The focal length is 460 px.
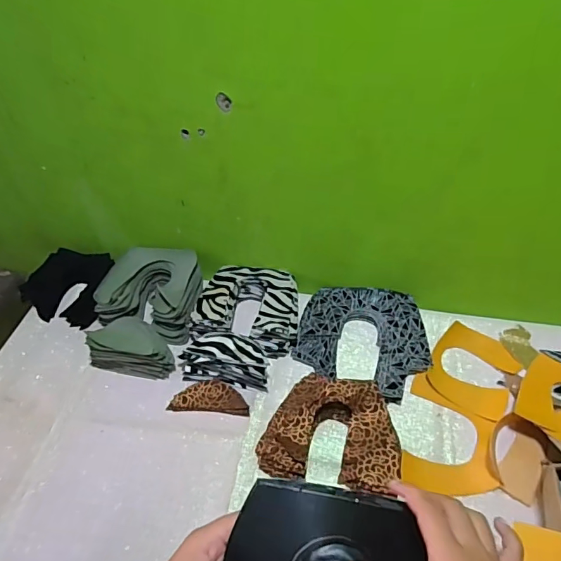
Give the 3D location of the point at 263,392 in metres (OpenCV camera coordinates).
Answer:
(-0.026, 0.166, 0.681)

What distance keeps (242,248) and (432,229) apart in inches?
11.89

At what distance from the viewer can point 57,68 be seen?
59.4 cm

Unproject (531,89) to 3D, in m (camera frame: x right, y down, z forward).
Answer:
(0.268, -0.204, 0.493)

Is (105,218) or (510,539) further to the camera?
(105,218)

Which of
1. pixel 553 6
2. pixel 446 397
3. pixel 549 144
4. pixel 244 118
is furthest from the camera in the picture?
pixel 446 397

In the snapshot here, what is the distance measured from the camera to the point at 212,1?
0.489 metres

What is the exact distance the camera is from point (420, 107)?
21.07 inches

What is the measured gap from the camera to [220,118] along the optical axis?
0.597m

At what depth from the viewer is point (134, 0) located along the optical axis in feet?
1.672

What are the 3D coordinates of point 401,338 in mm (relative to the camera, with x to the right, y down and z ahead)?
(182, 87, 697)

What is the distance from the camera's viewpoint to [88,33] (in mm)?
554

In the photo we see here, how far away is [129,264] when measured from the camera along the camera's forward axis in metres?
0.796

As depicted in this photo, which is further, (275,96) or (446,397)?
(446,397)

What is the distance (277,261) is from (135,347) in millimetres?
262

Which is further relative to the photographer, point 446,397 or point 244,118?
point 446,397

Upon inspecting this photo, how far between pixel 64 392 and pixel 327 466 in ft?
1.330

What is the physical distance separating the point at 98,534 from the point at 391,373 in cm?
42.5

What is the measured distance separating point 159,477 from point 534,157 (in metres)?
0.608

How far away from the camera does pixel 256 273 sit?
0.778 metres

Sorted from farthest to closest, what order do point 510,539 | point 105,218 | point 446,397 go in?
point 105,218 → point 446,397 → point 510,539

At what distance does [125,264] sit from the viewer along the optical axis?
79.6 centimetres

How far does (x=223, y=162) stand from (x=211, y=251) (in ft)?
0.577
